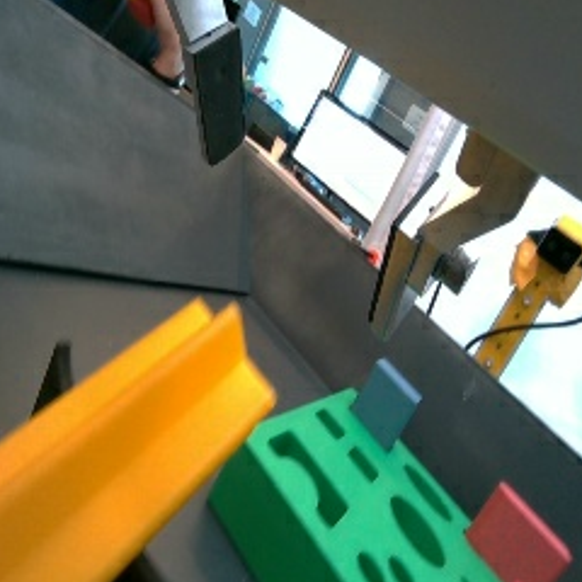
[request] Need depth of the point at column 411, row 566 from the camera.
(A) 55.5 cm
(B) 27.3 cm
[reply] B
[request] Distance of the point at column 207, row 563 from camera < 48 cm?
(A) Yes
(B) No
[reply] A
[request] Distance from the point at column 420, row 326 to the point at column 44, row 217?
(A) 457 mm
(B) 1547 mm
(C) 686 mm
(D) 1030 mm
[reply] A
